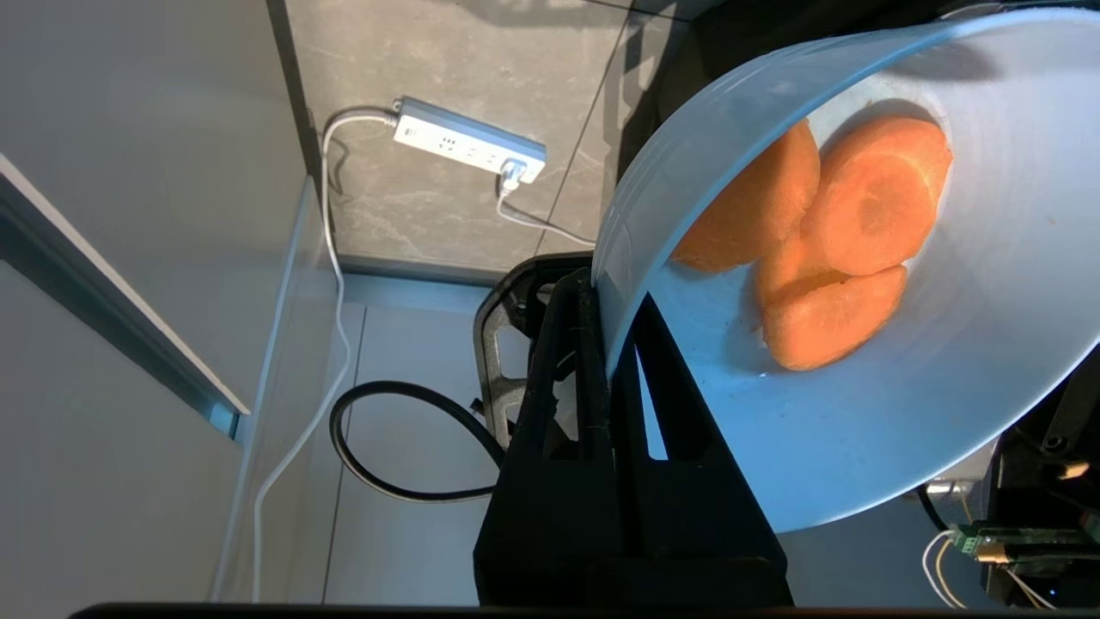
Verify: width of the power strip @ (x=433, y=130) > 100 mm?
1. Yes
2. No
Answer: 2. No
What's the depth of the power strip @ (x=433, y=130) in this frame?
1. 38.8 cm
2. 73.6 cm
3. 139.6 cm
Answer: 2. 73.6 cm
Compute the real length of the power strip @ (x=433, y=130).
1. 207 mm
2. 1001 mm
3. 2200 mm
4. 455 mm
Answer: 1. 207 mm
